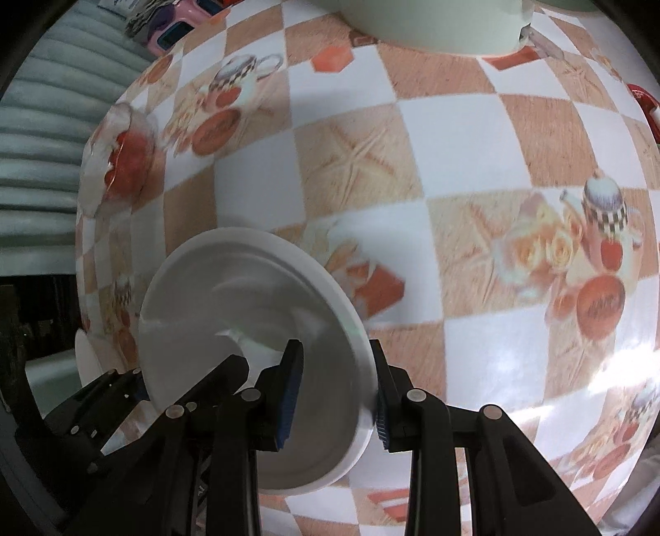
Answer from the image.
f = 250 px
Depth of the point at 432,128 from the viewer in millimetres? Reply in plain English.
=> The point at 432,128 lies at roughly 110 millimeters from the camera.
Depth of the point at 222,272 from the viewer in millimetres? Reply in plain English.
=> The point at 222,272 lies at roughly 120 millimeters from the camera.
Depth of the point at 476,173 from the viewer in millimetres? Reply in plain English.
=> The point at 476,173 lies at roughly 105 millimeters from the camera.
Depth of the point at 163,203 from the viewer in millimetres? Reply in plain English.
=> The point at 163,203 lies at roughly 177 millimeters from the camera.
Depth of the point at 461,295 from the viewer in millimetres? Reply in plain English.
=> The point at 461,295 lies at roughly 112 millimeters from the camera.
